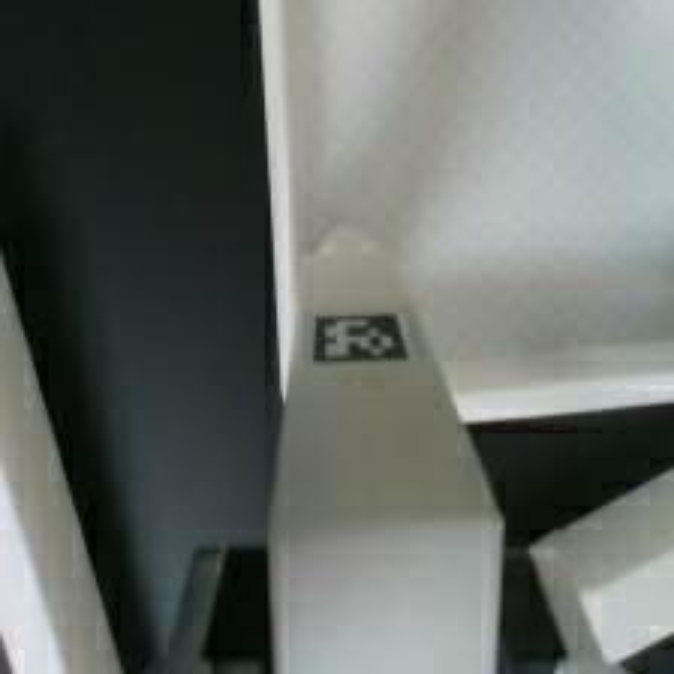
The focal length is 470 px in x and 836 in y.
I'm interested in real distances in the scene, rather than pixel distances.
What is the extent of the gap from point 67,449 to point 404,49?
0.175 meters

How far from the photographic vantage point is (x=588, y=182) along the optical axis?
194mm

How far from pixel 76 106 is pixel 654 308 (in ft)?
0.796

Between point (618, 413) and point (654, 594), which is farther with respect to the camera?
point (618, 413)

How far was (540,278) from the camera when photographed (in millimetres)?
200

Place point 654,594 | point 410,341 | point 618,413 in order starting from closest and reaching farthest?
1. point 410,341
2. point 654,594
3. point 618,413

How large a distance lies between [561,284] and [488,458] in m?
0.052

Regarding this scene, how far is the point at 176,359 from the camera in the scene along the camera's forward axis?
207 millimetres

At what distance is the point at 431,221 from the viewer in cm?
19.7

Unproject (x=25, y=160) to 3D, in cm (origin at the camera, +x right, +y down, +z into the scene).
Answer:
(-13.0, -3.9, 19.5)

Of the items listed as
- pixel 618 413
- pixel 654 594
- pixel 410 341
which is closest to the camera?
pixel 410 341

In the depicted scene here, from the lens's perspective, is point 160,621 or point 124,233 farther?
point 160,621

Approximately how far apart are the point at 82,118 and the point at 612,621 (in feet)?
0.790

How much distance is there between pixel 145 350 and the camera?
0.206 meters

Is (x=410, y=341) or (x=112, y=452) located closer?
(x=410, y=341)

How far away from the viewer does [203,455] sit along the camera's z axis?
0.213m

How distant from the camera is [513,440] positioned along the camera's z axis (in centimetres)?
21.2

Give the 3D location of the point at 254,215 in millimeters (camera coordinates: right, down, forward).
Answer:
(-37, -27, 199)

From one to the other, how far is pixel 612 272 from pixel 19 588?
9.85 inches

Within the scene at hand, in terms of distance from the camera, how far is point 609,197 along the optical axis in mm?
195

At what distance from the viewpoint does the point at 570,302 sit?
20.1 centimetres

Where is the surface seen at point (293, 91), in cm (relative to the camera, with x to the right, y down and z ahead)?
(-1.9, -5.4, 19.0)

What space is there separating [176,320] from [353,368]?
13.8 centimetres
